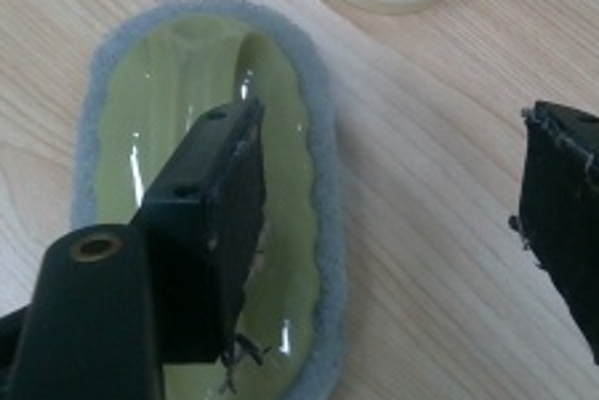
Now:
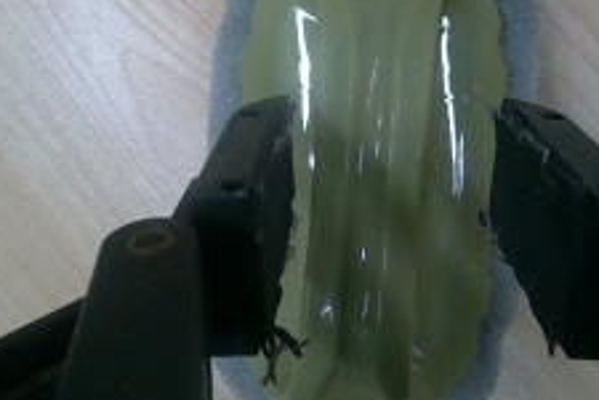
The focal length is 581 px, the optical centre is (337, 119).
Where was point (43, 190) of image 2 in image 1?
out of view
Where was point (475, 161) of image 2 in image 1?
[291, 175]
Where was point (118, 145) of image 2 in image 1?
out of view
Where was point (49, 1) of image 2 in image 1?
out of view
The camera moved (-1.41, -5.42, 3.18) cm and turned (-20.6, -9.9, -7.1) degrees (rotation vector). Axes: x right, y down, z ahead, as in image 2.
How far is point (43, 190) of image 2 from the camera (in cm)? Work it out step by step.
Same point in image 1: out of view, so can't triangulate
Depth ≈ 16.6 cm
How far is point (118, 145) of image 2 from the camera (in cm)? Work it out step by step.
Same point in image 1: out of view, so can't triangulate
Depth ≈ 16.4 cm
